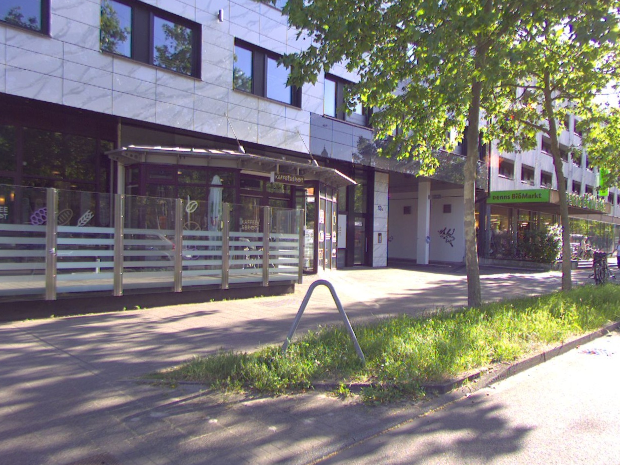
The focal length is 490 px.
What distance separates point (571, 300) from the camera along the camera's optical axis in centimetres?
961

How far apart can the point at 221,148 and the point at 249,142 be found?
290 centimetres

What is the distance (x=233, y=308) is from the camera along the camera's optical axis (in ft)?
31.0

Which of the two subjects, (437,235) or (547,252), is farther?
(437,235)

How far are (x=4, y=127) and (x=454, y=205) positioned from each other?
23294mm

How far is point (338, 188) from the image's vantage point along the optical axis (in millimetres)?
21797

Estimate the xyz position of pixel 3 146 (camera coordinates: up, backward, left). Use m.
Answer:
(2.17, -12.64, 8.01)

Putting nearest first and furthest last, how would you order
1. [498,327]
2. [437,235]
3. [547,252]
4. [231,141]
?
[498,327]
[231,141]
[547,252]
[437,235]

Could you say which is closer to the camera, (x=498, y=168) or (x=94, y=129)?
(x=94, y=129)

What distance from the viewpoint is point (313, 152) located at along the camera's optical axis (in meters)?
17.6

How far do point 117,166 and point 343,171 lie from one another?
291 inches

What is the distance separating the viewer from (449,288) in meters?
14.0

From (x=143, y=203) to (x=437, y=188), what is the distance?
67.5ft

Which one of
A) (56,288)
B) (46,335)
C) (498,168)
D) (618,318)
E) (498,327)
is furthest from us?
(498,168)

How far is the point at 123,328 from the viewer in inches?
282

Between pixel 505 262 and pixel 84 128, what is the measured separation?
2177 cm

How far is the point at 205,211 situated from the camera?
13.8 m

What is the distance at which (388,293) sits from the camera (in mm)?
12366

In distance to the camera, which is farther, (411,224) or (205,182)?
(411,224)

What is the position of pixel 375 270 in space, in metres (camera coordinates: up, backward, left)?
(-1.41, -18.98, -2.54)

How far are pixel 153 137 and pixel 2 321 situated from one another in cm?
805

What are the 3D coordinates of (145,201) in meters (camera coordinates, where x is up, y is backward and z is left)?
(0.81, -13.33, 4.49)

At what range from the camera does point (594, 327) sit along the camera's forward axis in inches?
328
